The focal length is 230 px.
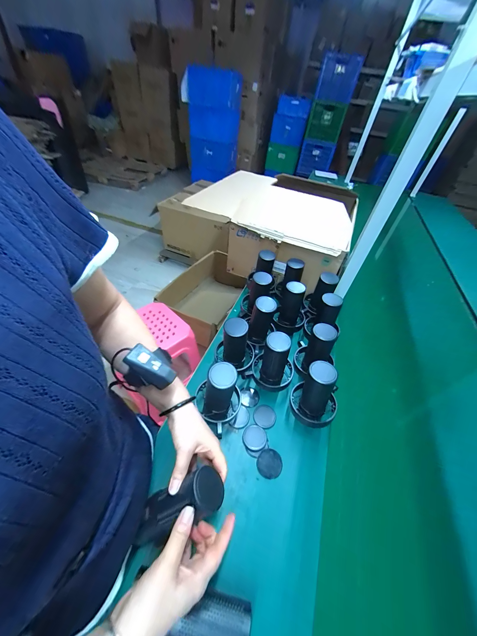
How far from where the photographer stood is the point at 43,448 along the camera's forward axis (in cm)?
14.1

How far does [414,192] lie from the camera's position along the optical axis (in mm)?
2133

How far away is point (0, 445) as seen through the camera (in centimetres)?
12.6

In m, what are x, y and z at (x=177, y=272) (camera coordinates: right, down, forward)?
(-0.567, -0.423, 2.142)

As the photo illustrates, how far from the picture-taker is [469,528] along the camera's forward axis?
1.574 feet

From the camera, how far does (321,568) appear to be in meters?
0.484

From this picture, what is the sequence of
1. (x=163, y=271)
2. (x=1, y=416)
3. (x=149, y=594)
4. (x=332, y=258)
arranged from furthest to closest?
(x=163, y=271) > (x=332, y=258) > (x=149, y=594) > (x=1, y=416)

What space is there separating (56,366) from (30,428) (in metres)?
0.037

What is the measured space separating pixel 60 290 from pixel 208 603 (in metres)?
0.431

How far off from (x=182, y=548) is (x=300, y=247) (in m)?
0.702

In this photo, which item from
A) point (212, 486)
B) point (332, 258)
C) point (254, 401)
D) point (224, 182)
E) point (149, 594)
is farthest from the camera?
point (224, 182)

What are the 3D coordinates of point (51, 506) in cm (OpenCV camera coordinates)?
(-12.4, 12.5, 15.3)

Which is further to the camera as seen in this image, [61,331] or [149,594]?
[149,594]

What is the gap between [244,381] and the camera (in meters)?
0.588

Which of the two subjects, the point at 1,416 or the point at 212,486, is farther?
the point at 212,486

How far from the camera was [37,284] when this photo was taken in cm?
15.4

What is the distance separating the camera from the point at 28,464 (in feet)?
0.442

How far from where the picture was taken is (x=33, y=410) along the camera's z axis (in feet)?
0.450

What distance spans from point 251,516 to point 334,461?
0.308m

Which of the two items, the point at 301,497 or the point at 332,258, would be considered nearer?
the point at 301,497

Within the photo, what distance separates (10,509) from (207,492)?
0.793 ft

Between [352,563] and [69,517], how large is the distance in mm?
605

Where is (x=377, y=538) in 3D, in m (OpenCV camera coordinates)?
(0.305, 0.485, 0.504)
